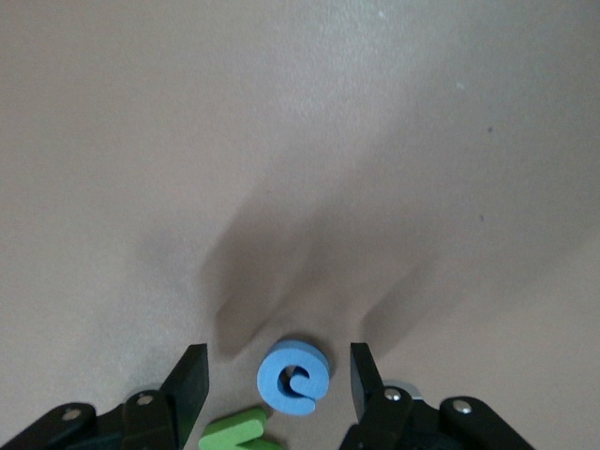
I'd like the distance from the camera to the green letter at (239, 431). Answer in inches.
6.5

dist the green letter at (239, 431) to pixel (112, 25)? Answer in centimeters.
18.4

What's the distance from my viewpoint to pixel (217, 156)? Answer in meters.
0.154

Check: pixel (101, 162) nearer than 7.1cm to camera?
no

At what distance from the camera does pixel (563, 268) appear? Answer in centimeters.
15.5

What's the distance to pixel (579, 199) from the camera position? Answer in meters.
0.150

